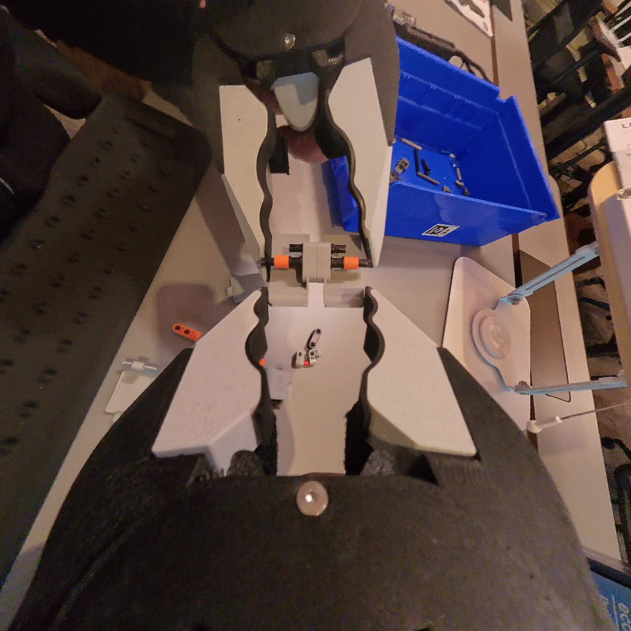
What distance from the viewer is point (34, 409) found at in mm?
173

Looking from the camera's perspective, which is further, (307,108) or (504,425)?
(307,108)

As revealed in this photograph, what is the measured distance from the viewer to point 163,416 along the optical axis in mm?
68

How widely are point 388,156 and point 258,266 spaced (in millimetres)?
95

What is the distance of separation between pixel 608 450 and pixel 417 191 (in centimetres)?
243.8

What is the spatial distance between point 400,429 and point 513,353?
0.429m

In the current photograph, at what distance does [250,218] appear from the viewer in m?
0.151

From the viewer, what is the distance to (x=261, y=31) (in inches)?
4.94

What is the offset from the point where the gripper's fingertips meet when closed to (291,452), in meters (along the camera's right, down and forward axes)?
(-0.023, 0.142, 0.093)

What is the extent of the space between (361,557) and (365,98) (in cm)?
17.6

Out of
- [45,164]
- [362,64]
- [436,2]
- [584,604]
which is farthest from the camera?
[436,2]

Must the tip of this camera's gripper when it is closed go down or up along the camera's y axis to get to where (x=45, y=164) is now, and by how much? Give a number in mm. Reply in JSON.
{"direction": "up", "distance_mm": 107}

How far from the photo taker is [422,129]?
425 mm

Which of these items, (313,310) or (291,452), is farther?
(313,310)

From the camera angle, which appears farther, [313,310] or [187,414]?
[313,310]

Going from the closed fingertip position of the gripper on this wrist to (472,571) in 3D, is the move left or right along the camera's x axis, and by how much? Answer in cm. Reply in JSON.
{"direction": "right", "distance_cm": 2.4}

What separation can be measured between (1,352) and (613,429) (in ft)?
9.450

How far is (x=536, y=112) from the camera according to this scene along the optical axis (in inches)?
28.63

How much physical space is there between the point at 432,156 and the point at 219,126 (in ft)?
1.441

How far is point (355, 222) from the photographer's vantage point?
1.041ft

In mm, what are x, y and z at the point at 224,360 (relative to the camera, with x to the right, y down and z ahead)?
(-29, 14, 86)

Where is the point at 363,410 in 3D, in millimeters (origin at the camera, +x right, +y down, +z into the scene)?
(14, 27, 74)

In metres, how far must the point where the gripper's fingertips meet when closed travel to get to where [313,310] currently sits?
0.142

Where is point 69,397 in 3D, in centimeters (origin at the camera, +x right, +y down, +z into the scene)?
(-17.1, 5.7, 18.4)

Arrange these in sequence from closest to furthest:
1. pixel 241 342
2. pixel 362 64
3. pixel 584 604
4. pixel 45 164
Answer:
pixel 584 604, pixel 241 342, pixel 362 64, pixel 45 164

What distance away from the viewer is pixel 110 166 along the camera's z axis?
0.759 feet

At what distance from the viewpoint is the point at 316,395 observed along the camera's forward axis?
0.884 ft
